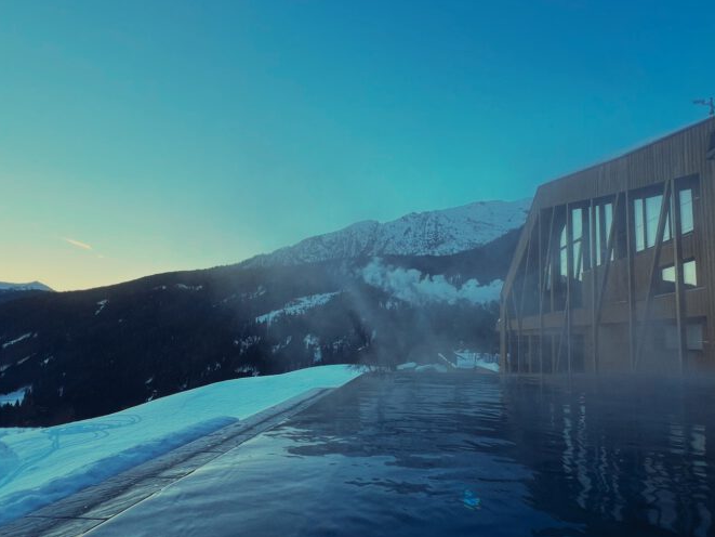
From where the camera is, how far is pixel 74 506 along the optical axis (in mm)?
2527

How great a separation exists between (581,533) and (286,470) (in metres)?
1.79

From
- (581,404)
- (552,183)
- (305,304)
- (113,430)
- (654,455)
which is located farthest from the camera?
(305,304)

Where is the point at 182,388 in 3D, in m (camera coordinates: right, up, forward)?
(-19.46, -13.70, 59.82)

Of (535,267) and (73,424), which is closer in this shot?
(73,424)

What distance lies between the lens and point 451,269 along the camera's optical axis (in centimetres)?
6504

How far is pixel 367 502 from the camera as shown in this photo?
7.77 ft

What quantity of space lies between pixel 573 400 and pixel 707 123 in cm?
598

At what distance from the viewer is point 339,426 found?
4.84 m

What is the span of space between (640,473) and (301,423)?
10.8 ft

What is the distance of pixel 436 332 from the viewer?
43647 millimetres

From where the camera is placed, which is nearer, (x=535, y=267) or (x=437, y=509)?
(x=437, y=509)

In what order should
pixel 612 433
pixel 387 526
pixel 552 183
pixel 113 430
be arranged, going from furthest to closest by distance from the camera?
pixel 552 183
pixel 113 430
pixel 612 433
pixel 387 526

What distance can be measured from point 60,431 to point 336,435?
5.78m

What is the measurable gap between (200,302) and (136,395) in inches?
683

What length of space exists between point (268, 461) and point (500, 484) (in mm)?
1539

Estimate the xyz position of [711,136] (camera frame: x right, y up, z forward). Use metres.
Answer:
(6.25, 2.31, 8.52)

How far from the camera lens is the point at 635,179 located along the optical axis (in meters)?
10.9

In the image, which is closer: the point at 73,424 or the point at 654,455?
the point at 654,455

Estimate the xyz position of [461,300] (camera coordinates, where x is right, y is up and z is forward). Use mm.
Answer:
(11237, -3509, 53574)

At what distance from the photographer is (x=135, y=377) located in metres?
68.1

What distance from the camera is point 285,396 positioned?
9044 mm

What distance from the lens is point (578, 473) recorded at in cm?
271
